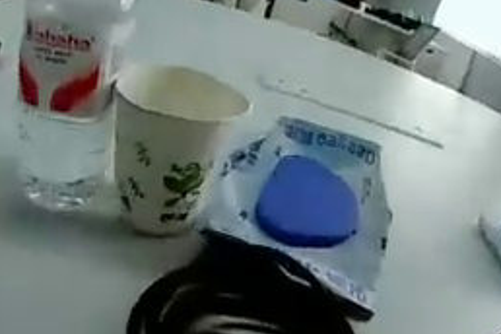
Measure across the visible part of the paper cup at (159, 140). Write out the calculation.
Actual span ≈ 9.1 cm
Endpoints: (124, 212), (195, 71)
Span in pixels = √((195 - 124)² + (212 - 71)²) = 158 px
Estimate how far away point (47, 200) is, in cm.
21.4
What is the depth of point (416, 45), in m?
2.998
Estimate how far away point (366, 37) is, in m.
3.782
